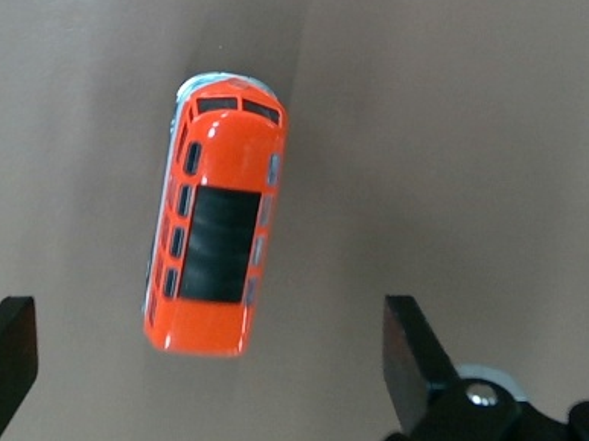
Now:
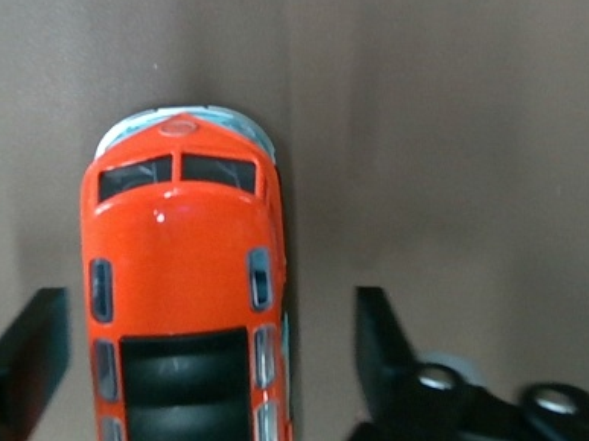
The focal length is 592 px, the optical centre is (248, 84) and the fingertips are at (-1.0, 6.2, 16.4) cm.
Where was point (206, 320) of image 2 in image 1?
[243, 184]
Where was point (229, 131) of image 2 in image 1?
[265, 92]
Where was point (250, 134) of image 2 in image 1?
[274, 97]
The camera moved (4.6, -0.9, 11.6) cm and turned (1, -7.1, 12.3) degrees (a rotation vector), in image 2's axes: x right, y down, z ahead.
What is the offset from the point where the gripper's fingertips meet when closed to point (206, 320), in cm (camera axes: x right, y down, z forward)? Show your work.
In image 1: (243, 184)
Lens distortion: small
With the camera's turn undone = (243, 184) rotated by (-1, 7.1, -12.3) degrees = (339, 186)
Disparity in y = 186 - 320 = -134 px
Pixels from centre = 186 - 84 = 102 px
Depth = (focal length · move down - pixels from centre · move ahead) / disparity = (592 · (-0.9) - 102 · 11.6) / (-134) = (-532.8 - 1183.2) / (-134) = -1716 / (-134) = 12.8 cm
Right of the camera = (x - centre x) · depth / focal length = (206 - 248) · 12.8 / 592 = -0.9 cm
Down from the camera = (y - centre y) · depth / focal length = (320 - 84) · 12.8 / 592 = 5.1 cm
Offset = (right, down, depth) - fingertips = (-0.9, 5.1, 12.8) - (-1.0, 6.2, 16.4) = (0.1, -1.1, -3.6) cm
Would the fingertips close on that exact spot? maybe
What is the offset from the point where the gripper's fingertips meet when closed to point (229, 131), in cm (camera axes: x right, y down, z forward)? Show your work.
In image 1: (265, 92)
Lens distortion: small
With the camera's turn undone = (265, 92) rotated by (-1, 7.1, -12.3) degrees = (341, 91)
Disparity in x = 341 - 229 = 112 px
Pixels from centre = 341 - 248 = 93 px
Depth = (focal length · move right - pixels from centre · move ahead) / disparity = (592 · 4.6 - 93 · 11.6) / 112 = (2723.2 - 1078.8) / 112 = 1644.4 / 112 = 14.7 cm
Right of the camera = (x - centre x) · depth / focal length = (229 - 248) · 14.7 / 592 = -0.5 cm
Down from the camera = (y - centre y) · depth / focal length = (131 - 84) · 14.7 / 592 = 1.2 cm
Offset = (right, down, depth) - fingertips = (-0.5, 1.2, 14.7) - (-1.0, 6.2, 16.4) = (0.5, -5.0, -1.7) cm
Would the fingertips close on that exact spot? no
